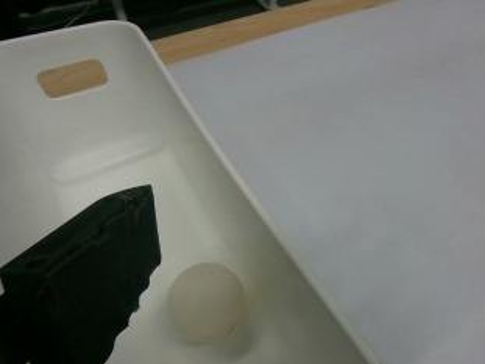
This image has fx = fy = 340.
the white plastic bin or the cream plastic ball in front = the cream plastic ball
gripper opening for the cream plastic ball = 0.043m
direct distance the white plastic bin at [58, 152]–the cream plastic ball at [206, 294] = 0.167m
